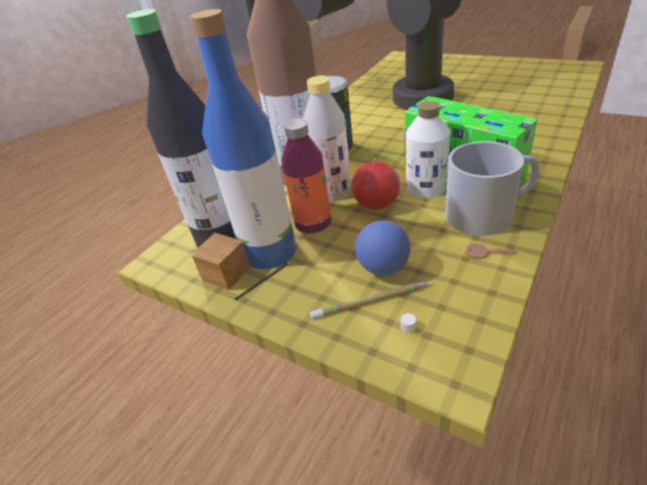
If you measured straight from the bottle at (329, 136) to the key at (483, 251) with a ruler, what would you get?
They're about 25.7 centimetres apart.
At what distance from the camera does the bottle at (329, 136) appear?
Close to 61.0 centimetres.
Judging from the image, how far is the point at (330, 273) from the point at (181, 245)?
About 23.6 centimetres apart.
